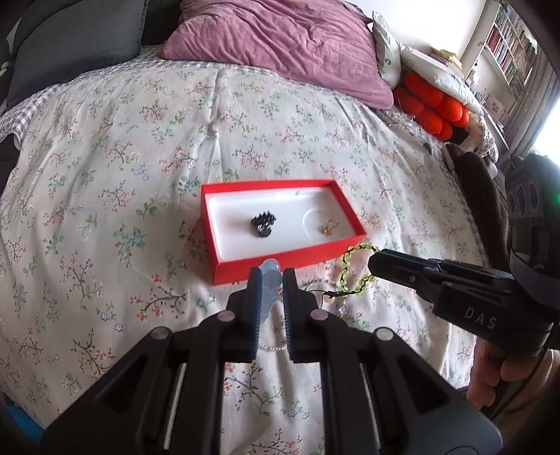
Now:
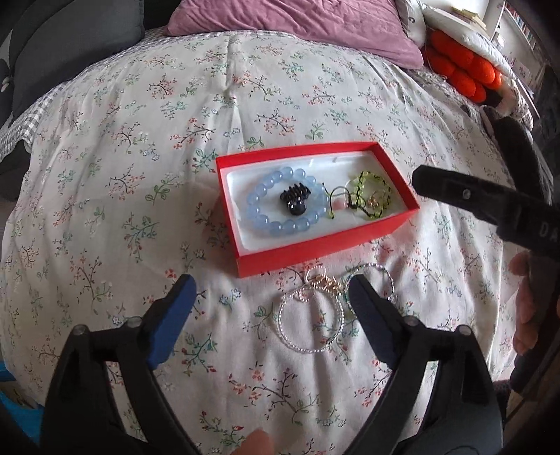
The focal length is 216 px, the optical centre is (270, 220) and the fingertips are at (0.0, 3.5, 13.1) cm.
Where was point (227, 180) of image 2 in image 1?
[209, 204]
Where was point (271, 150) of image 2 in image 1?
[244, 182]
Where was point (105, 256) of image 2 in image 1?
[97, 259]
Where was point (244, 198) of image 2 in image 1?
[222, 220]
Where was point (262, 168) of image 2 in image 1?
[237, 197]
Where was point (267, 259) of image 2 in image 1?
[239, 268]
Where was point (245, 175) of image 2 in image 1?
[223, 202]
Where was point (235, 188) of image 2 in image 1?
[215, 212]
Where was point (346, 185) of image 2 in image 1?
[305, 215]
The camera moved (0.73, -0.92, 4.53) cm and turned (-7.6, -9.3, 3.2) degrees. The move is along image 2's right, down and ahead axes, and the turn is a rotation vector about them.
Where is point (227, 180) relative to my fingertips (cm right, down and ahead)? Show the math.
In image 1: (209, 204)
Lens distortion: small
With the camera's turn undone = (209, 204) rotated by (7.6, 9.3, -3.2) degrees = (243, 178)
Parallax in x = 243 - 227 = 16 px
Pixels from centre = 243 - 270 = -27 px
Depth = (focal length × move right - pixels from centre × move ahead) / parallax = (216 × 0.73 - (-27) × 4.53) / 16 = (157.68 - (-122.31)) / 16 = 279.99 / 16 = 17.5 cm
Right of the camera = (x - centre x) × depth / focal length = (227 - 270) × 17.5 / 216 = -3.5 cm
Down from the camera = (y - centre y) × depth / focal length = (180 - 220) × 17.5 / 216 = -3.2 cm
From the fingertips = (right, down, depth) - fingertips = (-3.5, -3.2, 17.5) - (0.0, 3.5, 13.1) = (-3.5, -6.7, 4.4) cm
Is that point where the fingertips would close? no
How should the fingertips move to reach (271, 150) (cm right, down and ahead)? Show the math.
In image 1: (244, 182)
Lens distortion: small
With the camera's turn undone = (244, 182) rotated by (7.6, 9.3, -3.2) degrees = (276, 153)
Parallax in x = 276 - 271 = 5 px, too small to triangulate
Depth ≈ 18.5 cm
Right of the camera ≈ 0.0 cm
Down from the camera ≈ -6.3 cm
From the fingertips = (right, down, depth) - fingertips = (0.0, -6.3, 18.5) - (0.0, 3.5, 13.1) = (0.0, -9.8, 5.4) cm
Is that point where the fingertips would close? no
